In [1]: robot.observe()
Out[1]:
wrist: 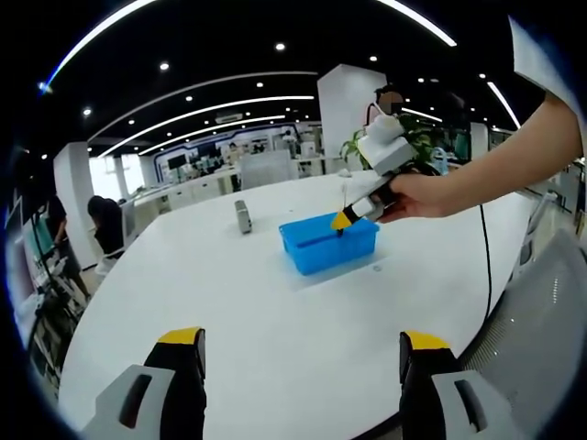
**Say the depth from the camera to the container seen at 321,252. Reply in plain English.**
The container seen at 321,252 sits about 0.32 m away.

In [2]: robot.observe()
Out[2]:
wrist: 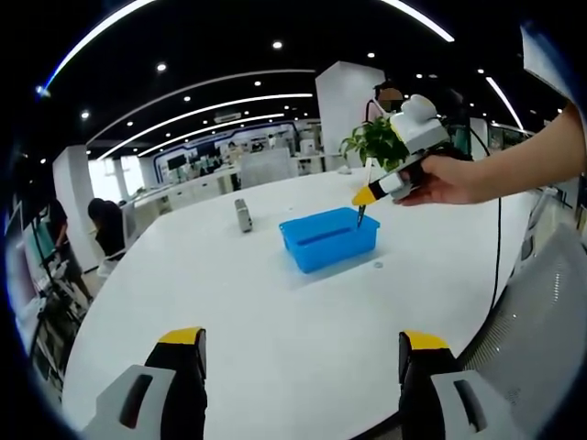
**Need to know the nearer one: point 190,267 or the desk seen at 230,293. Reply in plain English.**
The closer one is the desk seen at 230,293.

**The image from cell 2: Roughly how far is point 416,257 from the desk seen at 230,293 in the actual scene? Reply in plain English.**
It's about 0.34 m.

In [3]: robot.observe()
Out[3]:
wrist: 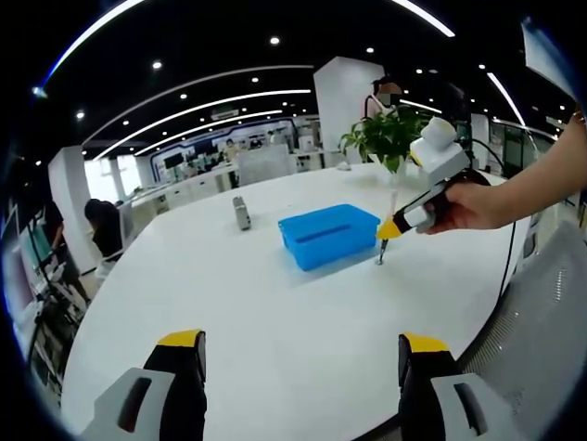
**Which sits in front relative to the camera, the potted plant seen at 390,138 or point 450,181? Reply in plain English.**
Point 450,181 is closer.

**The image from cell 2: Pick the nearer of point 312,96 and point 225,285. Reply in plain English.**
Point 225,285, I think.

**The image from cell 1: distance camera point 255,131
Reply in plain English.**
Looks like 4.57 m.

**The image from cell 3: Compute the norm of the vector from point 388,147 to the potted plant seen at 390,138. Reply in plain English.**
Somewhere around 0.06 m.

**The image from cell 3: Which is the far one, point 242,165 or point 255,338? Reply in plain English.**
That's point 242,165.

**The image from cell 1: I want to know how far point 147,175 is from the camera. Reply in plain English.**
It's 4.22 m away.

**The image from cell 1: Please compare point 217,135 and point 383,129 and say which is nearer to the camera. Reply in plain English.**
Point 383,129 is nearer.

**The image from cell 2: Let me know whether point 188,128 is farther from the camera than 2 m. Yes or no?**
Yes.

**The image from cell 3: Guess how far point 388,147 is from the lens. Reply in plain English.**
The depth is 0.64 m.

